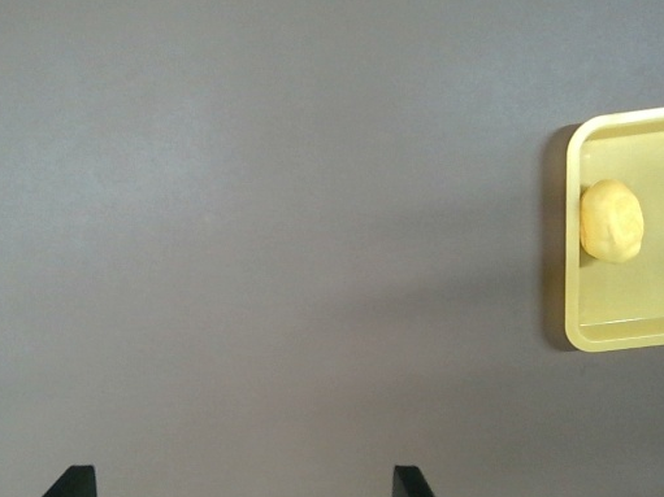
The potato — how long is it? about 0.089 metres
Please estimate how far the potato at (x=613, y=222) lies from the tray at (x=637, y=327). about 0.142 metres
